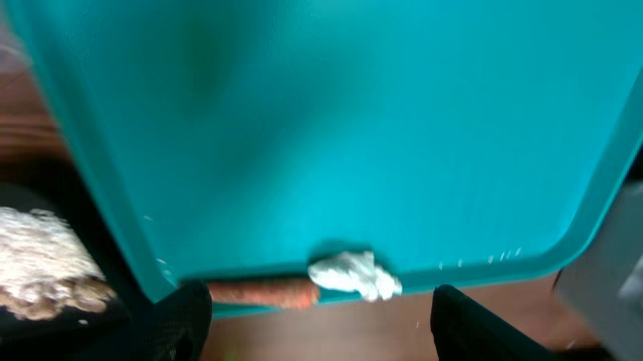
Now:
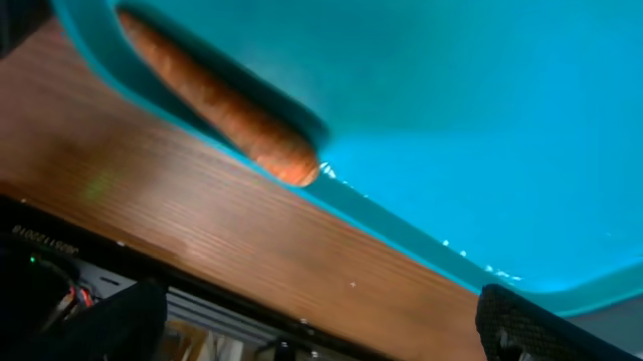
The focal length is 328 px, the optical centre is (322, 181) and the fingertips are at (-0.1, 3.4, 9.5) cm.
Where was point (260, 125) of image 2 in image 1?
[269, 289]
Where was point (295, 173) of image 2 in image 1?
[304, 299]
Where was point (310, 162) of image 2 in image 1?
[308, 287]
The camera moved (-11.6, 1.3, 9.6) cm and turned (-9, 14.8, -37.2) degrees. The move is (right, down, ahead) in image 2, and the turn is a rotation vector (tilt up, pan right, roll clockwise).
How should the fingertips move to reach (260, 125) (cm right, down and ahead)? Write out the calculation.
In image 1: (269, 289)
Lens distortion: small
Corrected for the turn = (269, 289) rotated by (9, -14.8, 37.2) degrees = (141, 160)
Parallax in x = 141 − 260 = -119 px
Pixels from centre = 141 − 322 = -181 px
Depth = (focal length × move right − pixels from centre × move ahead) / parallax = (328 × (-11.6) − (-181) × 9.6) / (-119) = (-3804.8 − (-1737.6)) / (-119) = -2067.2 / (-119) = 17.4 cm
Right of the camera = (x − centre x) × depth / focal length = (260 − 322) × 17.4 / 328 = -3.3 cm
Down from the camera = (y − centre y) × depth / focal length = (125 − 181) × 17.4 / 328 = -3.0 cm
Offset = (right, down, depth) − fingertips = (-3.3, -3.0, 17.4) − (-0.1, 3.4, 9.5) = (-3.2, -6.4, 7.9) cm
Between the fingers? no
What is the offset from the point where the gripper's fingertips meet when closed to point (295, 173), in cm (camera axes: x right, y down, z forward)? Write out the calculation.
In image 1: (304, 299)
Lens distortion: small
Corrected for the turn = (304, 299) rotated by (9, -14.8, 37.2) degrees = (168, 190)
Parallax in x = 168 − 295 = -127 px
Pixels from centre = 168 − 322 = -154 px
Depth = (focal length × move right − pixels from centre × move ahead) / parallax = (328 × (-11.6) − (-154) × 9.6) / (-127) = (-3804.8 − (-1478.4)) / (-127) = -2326.4 / (-127) = 18.3 cm
Right of the camera = (x − centre x) × depth / focal length = (295 − 322) × 18.3 / 328 = -1.5 cm
Down from the camera = (y − centre y) × depth / focal length = (173 − 181) × 18.3 / 328 = -0.4 cm
Offset = (right, down, depth) − fingertips = (-1.5, -0.4, 18.3) − (-0.1, 3.4, 9.5) = (-1.4, -3.8, 8.8) cm
Between the fingers? no
